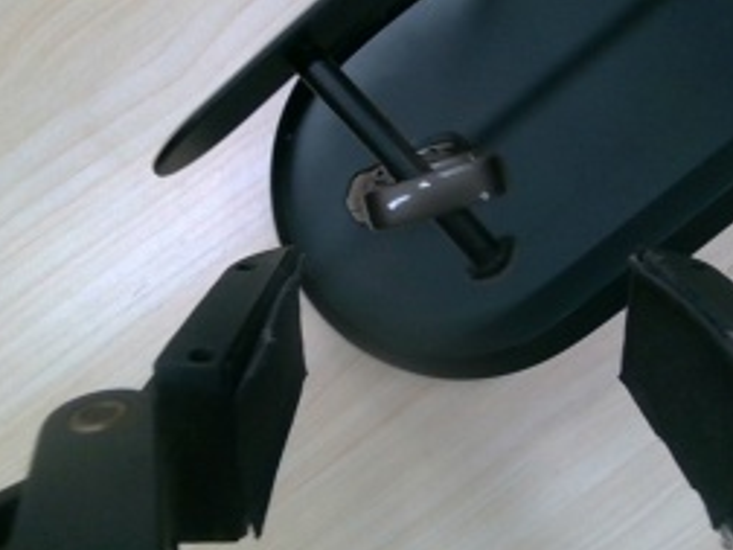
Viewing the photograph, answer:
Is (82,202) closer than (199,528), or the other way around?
(199,528)

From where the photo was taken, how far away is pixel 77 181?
0.27 meters

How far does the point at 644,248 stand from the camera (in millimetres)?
269

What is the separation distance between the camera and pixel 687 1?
0.830 ft

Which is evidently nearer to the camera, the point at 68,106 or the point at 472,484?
the point at 68,106

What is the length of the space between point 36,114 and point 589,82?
0.23 m

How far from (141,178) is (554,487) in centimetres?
22.5

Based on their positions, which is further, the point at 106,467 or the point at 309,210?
the point at 309,210

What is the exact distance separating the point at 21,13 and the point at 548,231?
9.19 inches

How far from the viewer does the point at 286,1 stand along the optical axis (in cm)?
25.6

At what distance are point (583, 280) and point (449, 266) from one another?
60 mm

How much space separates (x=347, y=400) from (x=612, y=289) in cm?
12.6

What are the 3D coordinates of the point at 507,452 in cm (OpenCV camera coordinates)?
(6.4, 8.0, 28.3)

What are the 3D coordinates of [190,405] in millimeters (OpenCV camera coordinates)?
(-20, 15, 73)

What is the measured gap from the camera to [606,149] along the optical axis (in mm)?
263

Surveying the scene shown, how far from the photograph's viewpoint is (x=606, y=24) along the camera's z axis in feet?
0.83

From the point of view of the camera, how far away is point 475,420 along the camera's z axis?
28.1 cm

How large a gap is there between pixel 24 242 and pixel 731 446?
0.27 m

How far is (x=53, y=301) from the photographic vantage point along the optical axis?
272 mm

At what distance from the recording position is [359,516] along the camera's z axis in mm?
287

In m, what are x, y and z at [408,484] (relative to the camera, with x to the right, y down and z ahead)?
(0.019, 0.093, 0.285)
